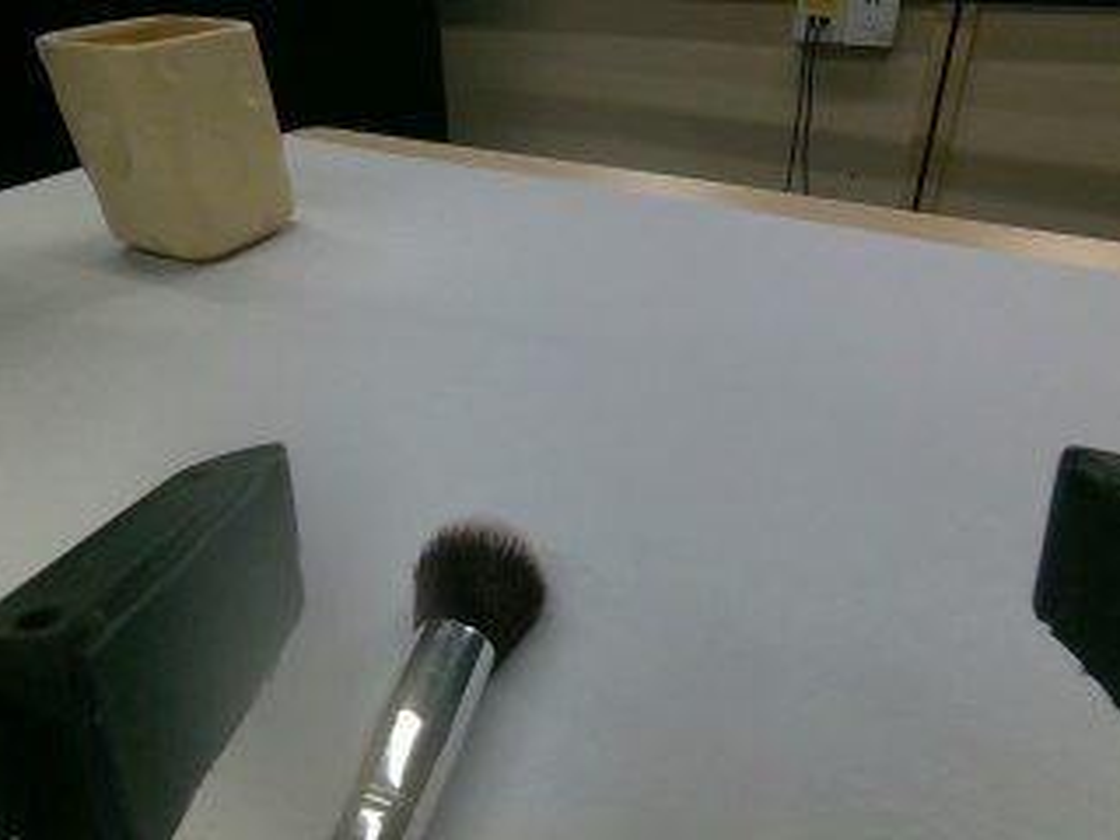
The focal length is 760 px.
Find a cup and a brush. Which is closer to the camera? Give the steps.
Cup: pixel (159, 78), depth ~ 35.4 cm
Brush: pixel (477, 575), depth ~ 19.0 cm
Compare the depths: 19.0 < 35.4
Answer: brush
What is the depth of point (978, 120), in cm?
133.8
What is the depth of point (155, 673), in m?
0.062
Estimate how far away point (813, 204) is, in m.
0.512
